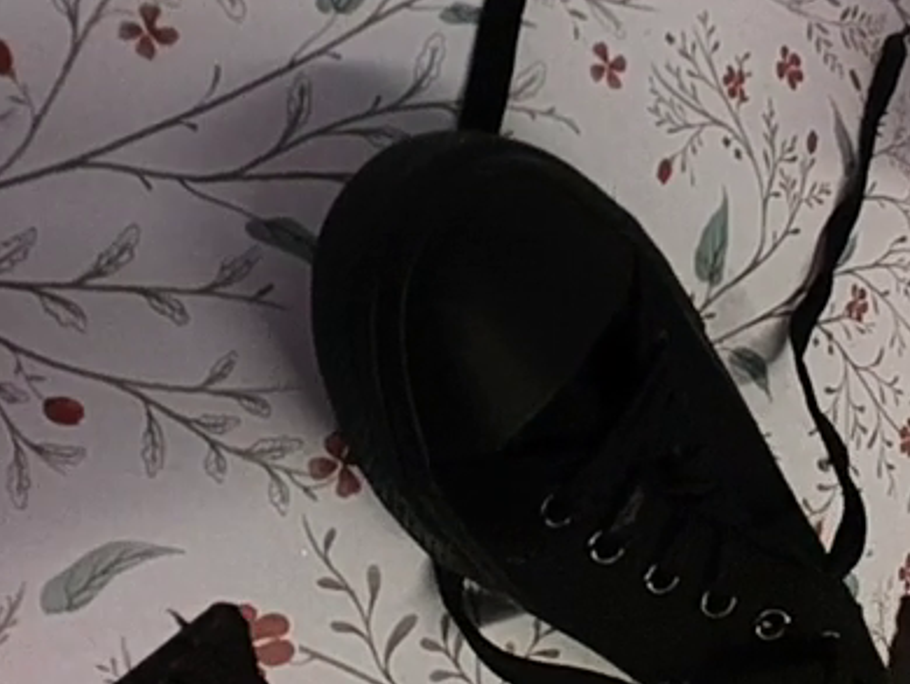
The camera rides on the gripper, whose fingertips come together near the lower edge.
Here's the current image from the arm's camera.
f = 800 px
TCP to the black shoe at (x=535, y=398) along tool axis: 2 in
